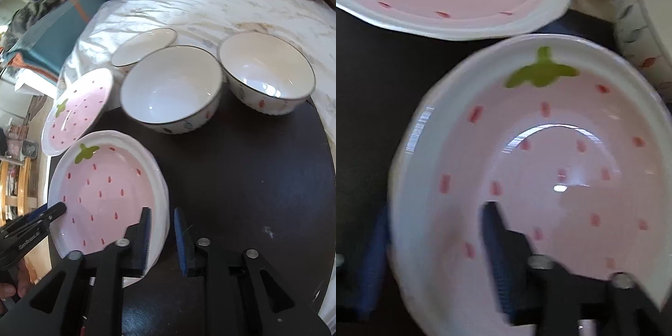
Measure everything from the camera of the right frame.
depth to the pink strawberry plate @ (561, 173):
17 centimetres
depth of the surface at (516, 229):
15 centimetres
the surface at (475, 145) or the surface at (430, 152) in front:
The surface at (430, 152)
